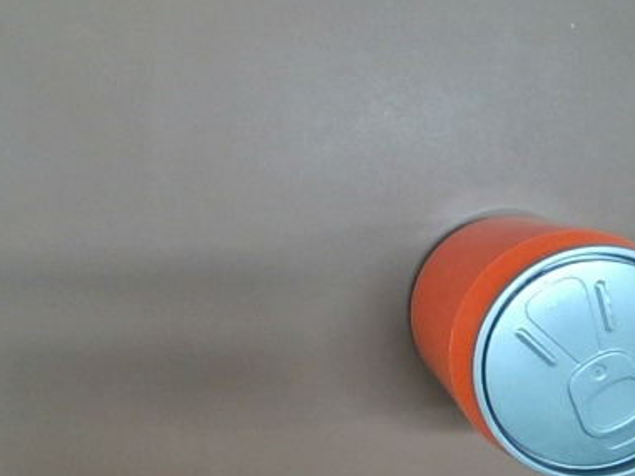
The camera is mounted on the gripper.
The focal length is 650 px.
1. Tell me the distance from the viewpoint to the orange can at (570, 356). Give it in cm. Digits only.
44.1
2. What's the straight distance from the orange can at (570, 356) over to the point at (261, 334), in cm? Digits only.
29.9
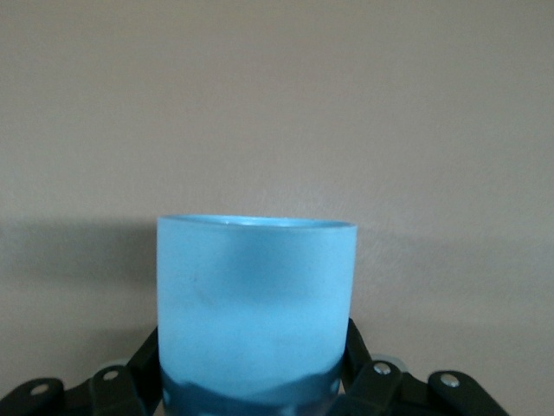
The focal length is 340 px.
3. Tell me the distance from the viewpoint to the cup at (256, 302). Give it in cm. Digits only.
9.5
4. What's the straight distance from the point at (169, 262) over to the point at (472, 304), in cm? Digits only.
17.0
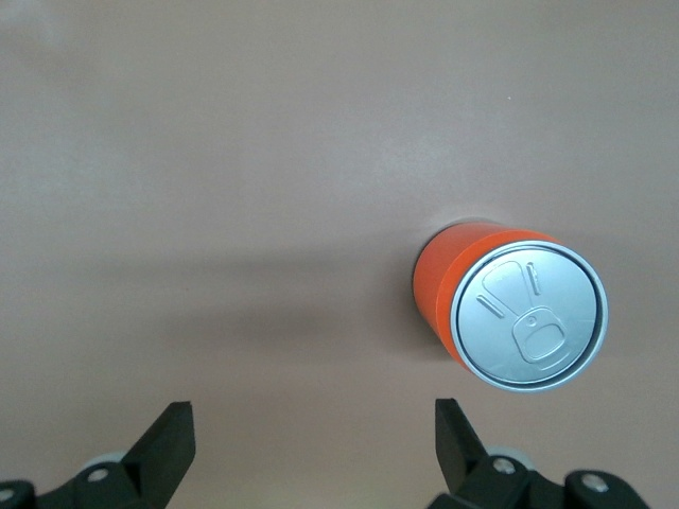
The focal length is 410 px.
5. Tell me the distance from the viewpoint to the orange can at (509, 312). Give it in cm. Digits only.
43.3
6. What's the straight distance from the orange can at (509, 312) over to the point at (151, 76), in cm? Digits only.
58.6
